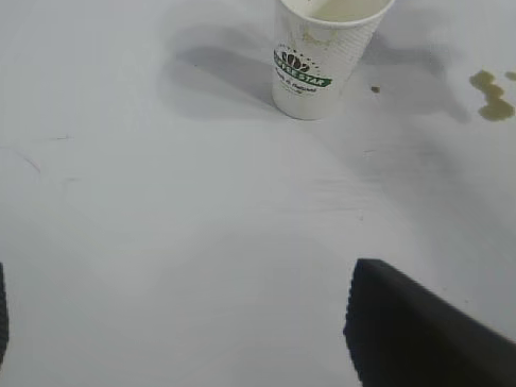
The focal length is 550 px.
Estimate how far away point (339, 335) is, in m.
0.38
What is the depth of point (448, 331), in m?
0.09
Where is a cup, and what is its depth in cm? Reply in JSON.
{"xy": [331, 30], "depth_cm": 38.8}
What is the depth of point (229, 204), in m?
0.44
